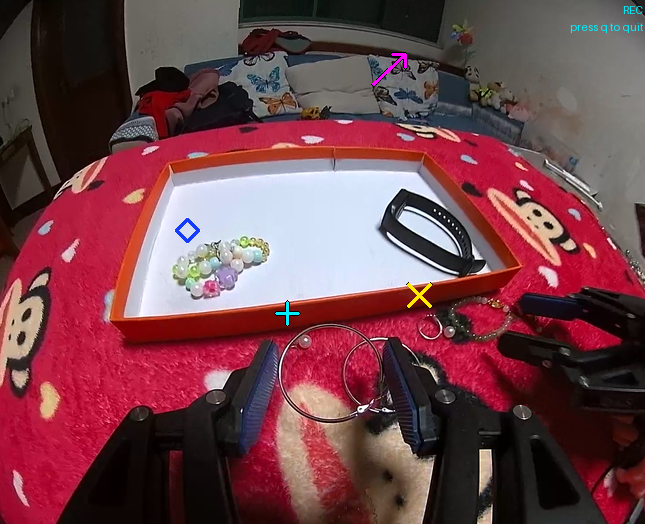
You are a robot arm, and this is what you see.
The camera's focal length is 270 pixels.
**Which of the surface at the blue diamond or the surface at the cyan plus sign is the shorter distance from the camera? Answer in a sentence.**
Checking the surface at the blue diamond against the surface at the cyan plus sign, the one with less depth is the surface at the cyan plus sign.

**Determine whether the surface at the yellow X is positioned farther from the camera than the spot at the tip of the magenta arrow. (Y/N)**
N

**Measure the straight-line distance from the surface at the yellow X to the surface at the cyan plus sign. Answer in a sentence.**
The surface at the yellow X and the surface at the cyan plus sign are 8.4 centimeters apart.

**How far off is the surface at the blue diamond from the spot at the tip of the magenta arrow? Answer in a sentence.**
A straight line from the spot at the tip of the magenta arrow to the surface at the blue diamond would be 283.8 centimeters long.

